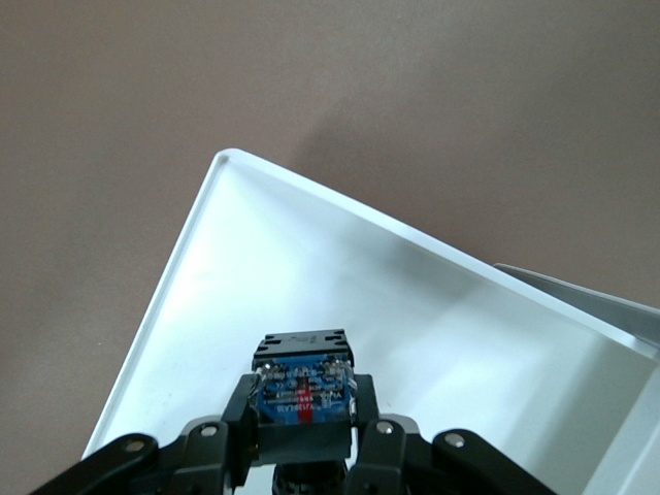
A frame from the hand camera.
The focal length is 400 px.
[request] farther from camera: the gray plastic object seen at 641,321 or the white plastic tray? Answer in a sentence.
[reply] Of the gray plastic object seen at 641,321 and the white plastic tray, the camera is farther from the white plastic tray.
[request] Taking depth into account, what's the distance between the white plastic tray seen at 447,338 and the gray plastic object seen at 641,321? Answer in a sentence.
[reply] The real-world distance between the white plastic tray seen at 447,338 and the gray plastic object seen at 641,321 is approximately 9.5 cm.
